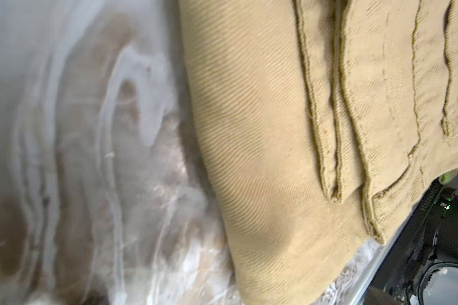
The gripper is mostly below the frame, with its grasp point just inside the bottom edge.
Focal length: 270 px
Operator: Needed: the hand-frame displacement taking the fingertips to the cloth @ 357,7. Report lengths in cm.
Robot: 4.5 cm right, 8.5 cm up, 5.1 cm forward
